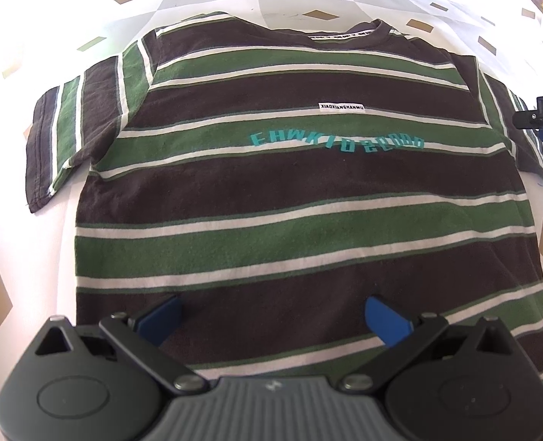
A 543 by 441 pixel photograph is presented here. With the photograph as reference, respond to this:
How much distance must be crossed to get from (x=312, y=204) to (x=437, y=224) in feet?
0.29

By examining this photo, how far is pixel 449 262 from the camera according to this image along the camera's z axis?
0.529ft

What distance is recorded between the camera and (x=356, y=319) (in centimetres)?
14.6

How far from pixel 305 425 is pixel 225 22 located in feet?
1.01

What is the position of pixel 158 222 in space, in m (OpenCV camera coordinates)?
(-0.068, 0.001, 0.163)

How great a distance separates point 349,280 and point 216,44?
0.758 ft

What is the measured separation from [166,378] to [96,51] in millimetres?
409

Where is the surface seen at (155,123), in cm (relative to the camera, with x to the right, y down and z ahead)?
(-8.8, -7.4, 19.6)

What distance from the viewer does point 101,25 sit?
33.1 centimetres

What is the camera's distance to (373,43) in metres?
0.25

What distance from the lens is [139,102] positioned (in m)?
0.21

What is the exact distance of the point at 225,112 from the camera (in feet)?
0.66

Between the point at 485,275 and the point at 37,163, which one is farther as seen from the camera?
the point at 37,163

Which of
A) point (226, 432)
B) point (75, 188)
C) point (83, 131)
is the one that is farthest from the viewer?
point (83, 131)

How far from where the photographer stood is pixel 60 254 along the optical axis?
0.16 m

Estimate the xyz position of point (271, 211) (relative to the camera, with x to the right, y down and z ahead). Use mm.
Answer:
(0, -6, 172)

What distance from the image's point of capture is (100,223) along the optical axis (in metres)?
0.15

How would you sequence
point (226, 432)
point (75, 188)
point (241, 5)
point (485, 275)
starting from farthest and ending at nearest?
point (241, 5) → point (75, 188) → point (485, 275) → point (226, 432)

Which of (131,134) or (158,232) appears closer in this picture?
(158,232)

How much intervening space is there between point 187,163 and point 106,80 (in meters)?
0.16

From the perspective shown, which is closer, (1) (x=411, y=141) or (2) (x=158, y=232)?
(2) (x=158, y=232)

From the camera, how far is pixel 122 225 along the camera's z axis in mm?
158

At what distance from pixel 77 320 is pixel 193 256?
8.3 cm
